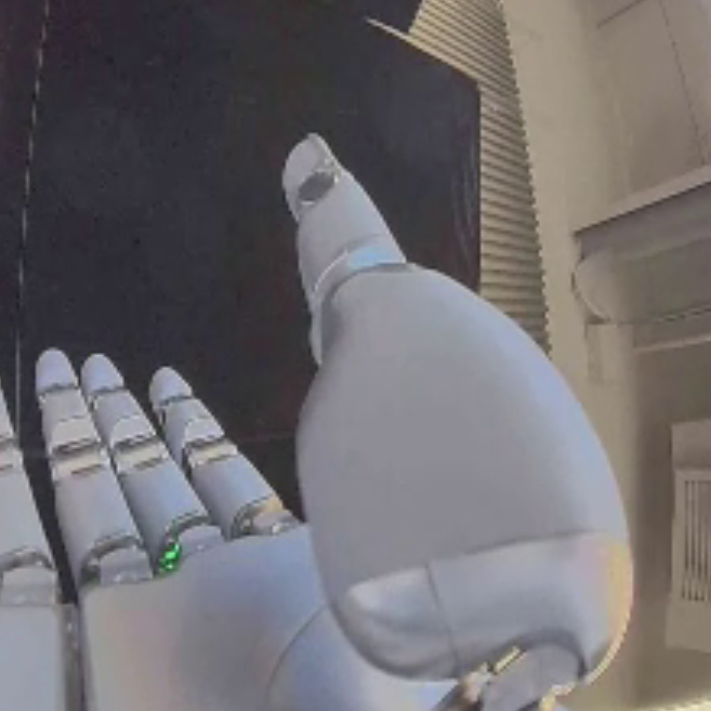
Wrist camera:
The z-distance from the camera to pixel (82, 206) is six hundred four millimetres.
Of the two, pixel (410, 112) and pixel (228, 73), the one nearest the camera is pixel (228, 73).
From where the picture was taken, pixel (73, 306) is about six hundred fourteen millimetres away.
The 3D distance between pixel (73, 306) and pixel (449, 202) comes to eight hundred sixty-three millimetres.
